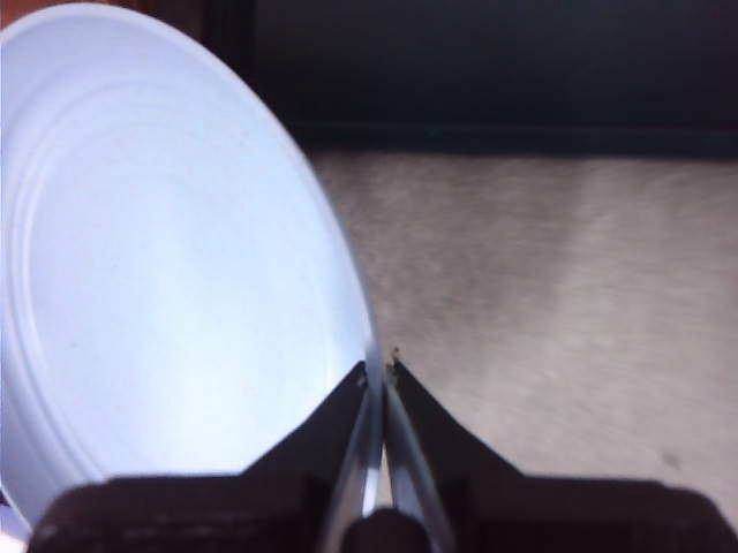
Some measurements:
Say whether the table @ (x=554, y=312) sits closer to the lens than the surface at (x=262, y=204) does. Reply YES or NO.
NO.
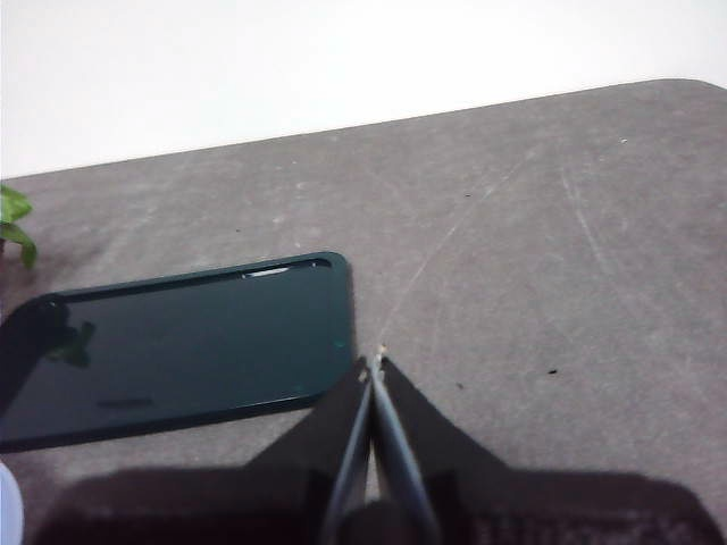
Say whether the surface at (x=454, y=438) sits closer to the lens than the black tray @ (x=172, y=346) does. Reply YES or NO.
YES.
